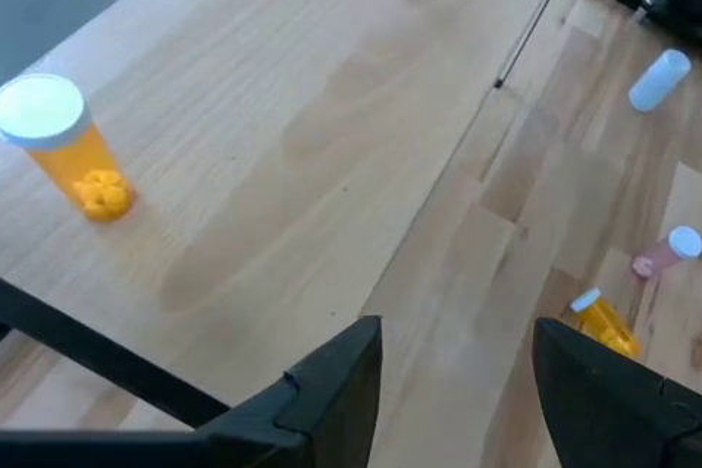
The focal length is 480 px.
Suppose someone stood far beyond both objects, looking straight back toward the camera. Which would be farther from them, the small orange-yellow bottle seen at x=591, y=317 or the orange white-capped bottle seen at x=40, y=113? the orange white-capped bottle
Which side border of the image, right or left, has less space between it and the orange white-capped bottle seen at x=40, y=113? left
To increase the gap between the orange white-capped bottle seen at x=40, y=113 and the small orange-yellow bottle seen at x=591, y=317 by moving only the orange white-capped bottle seen at x=40, y=113, do I sweep it left or right in the image? left
A robot must reject the incorrect claim about distance to the camera. Which does it reject: the small orange-yellow bottle seen at x=591, y=317 is nearer or the orange white-capped bottle seen at x=40, y=113 is nearer? the small orange-yellow bottle is nearer
If this photo were flipped upside down, would the orange white-capped bottle seen at x=40, y=113 appear below the small orange-yellow bottle seen at x=591, y=317? yes
